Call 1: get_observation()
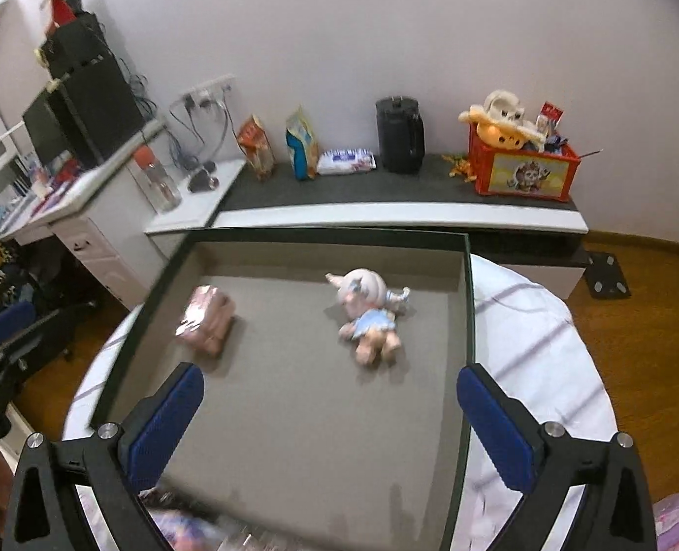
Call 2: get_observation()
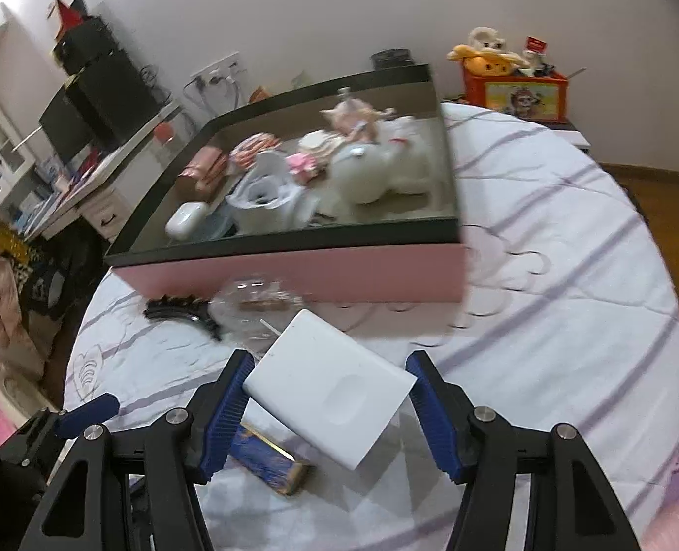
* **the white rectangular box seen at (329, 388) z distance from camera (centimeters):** 9.4
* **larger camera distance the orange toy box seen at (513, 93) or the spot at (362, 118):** orange toy box seen at (513, 93)
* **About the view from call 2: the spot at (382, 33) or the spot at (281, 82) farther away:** spot at (281, 82)
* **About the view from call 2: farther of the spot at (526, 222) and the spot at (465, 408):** spot at (526, 222)
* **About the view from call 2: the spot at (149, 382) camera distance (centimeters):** 18.5
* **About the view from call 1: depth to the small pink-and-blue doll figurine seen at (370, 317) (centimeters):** 22.9
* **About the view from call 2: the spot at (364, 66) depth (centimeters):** 89.2
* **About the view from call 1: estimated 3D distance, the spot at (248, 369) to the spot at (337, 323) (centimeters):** 8.8
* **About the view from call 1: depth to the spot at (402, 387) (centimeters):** 21.6
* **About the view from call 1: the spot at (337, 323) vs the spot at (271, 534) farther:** spot at (337, 323)
